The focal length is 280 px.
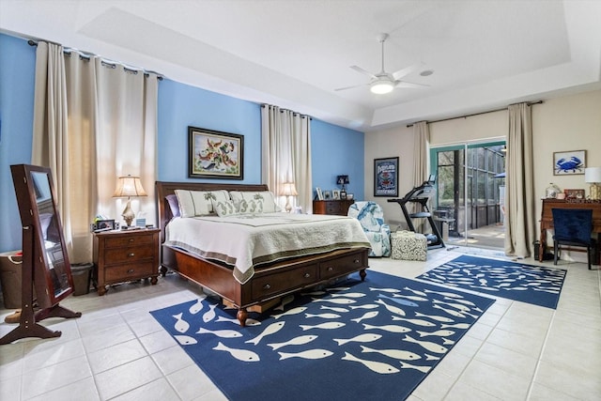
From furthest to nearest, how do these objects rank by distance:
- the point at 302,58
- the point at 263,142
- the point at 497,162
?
the point at 497,162, the point at 263,142, the point at 302,58

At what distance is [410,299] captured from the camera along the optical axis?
315 cm

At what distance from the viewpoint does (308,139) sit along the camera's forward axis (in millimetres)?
6352

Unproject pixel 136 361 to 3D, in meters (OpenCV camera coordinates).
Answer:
(-1.15, 1.13, 2.00)

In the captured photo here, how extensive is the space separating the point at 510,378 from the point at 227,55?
15.5ft

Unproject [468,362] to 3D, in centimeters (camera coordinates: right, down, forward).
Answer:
(117, 113, 199)

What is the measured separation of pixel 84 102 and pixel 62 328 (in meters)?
2.68

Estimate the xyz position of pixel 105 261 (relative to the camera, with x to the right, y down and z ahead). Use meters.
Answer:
(-2.26, 0.71, 3.30)

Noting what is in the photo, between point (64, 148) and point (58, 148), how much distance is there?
5cm

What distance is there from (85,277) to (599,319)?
5.30 meters

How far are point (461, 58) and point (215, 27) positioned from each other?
3600 mm

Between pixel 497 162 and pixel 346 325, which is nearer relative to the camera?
pixel 346 325

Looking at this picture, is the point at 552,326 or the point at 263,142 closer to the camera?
the point at 552,326

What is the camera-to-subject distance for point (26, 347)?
2.18 metres

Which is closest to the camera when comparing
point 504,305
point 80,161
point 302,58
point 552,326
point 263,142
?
point 552,326

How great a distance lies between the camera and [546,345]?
2191 mm

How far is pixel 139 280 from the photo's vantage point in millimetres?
3787

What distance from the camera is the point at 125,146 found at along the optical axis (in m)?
3.92

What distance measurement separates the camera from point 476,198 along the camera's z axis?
695 cm

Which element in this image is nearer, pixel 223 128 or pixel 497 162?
pixel 223 128

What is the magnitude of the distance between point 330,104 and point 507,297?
4.51 meters

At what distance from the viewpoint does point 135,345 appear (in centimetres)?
221

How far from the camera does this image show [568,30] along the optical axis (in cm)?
349
